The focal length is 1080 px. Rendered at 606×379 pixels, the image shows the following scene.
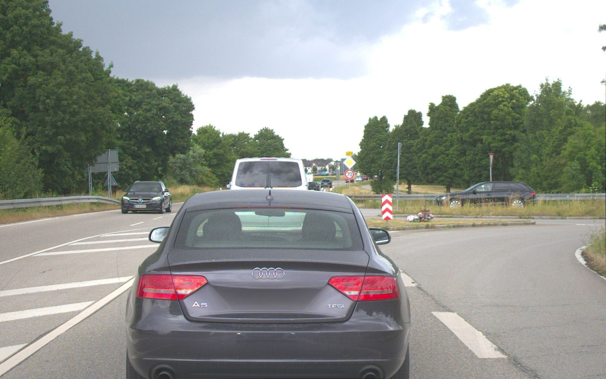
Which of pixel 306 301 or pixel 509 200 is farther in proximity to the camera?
pixel 509 200

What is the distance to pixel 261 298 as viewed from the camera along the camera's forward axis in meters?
6.11

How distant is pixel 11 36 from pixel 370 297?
5424 cm

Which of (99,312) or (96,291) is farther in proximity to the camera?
(96,291)

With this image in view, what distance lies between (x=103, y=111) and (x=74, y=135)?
247cm

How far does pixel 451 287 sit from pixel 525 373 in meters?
6.57

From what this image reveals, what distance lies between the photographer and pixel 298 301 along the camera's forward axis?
6096mm

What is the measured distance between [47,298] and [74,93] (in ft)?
142

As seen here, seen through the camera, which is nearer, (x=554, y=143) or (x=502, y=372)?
(x=502, y=372)

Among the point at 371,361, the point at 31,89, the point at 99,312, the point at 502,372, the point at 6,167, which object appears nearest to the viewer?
the point at 371,361

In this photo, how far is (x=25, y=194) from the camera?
44595mm

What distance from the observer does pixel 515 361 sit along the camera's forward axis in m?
8.94

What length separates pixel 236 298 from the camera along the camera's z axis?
6.05 meters

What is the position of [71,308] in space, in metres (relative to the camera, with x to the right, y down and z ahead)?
(-2.63, 1.40, 12.36)

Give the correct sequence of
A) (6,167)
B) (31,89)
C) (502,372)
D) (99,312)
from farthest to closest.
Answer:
(31,89) → (6,167) → (99,312) → (502,372)

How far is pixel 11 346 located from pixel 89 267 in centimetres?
843

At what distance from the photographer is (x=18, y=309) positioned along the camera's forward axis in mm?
12375

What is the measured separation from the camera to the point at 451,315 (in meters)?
11.8

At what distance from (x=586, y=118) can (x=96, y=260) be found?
176ft

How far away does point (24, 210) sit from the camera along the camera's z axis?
38.7 metres

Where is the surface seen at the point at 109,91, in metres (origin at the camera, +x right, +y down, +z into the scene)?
(-10.75, -5.27, 60.72)

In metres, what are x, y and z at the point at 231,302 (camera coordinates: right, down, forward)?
(-0.40, 0.66, 6.16)

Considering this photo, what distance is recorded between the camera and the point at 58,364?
8.71m
